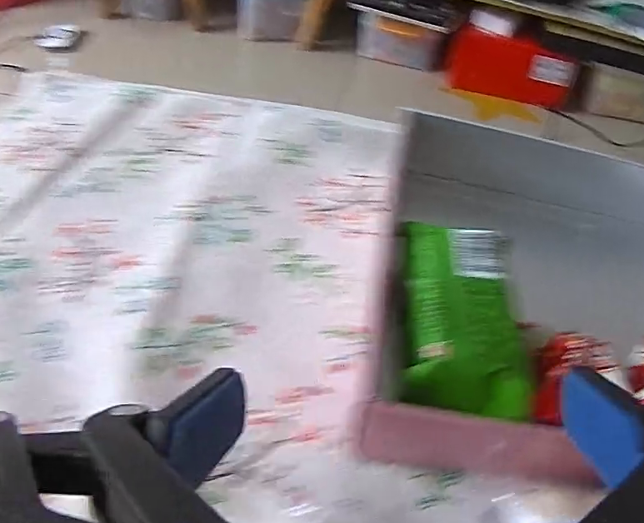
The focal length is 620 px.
Q1. What's the depth to the point at (x=68, y=450)?
A1. 90 mm

Q2. What is the depth value of the point at (x=372, y=50)?
A2. 1087 mm

Q3. how far is it the point at (x=372, y=50) to the point at (x=68, y=450)
A3. 1088 mm

Q4. depth of the point at (x=235, y=327)
A4. 277 mm

Q5. What's the depth to the point at (x=508, y=246)?
A5. 329 mm

Q6. Need depth of the point at (x=635, y=337) from the camera.
A6. 294 mm

Q7. How far is the point at (x=268, y=145) located from the point at (x=235, y=327)?
A7. 134 mm

